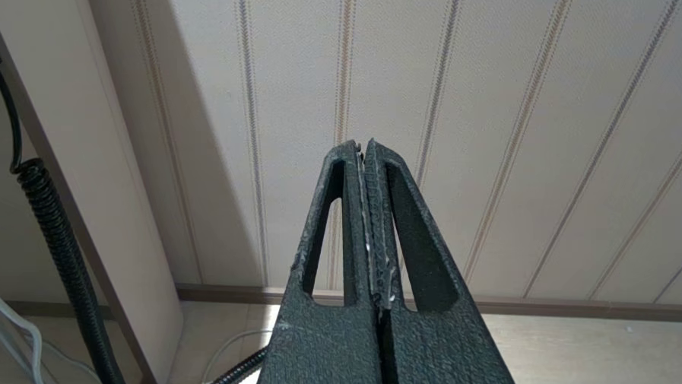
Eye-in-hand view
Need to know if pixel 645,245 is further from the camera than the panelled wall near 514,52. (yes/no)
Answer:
yes
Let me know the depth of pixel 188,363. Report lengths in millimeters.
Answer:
about 853mm
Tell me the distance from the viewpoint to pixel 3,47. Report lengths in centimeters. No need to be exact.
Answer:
about 37cm
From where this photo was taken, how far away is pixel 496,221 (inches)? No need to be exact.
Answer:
about 29in
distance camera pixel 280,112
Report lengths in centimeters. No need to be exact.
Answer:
about 62cm
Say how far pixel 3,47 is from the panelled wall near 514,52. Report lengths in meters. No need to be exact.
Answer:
about 0.49m
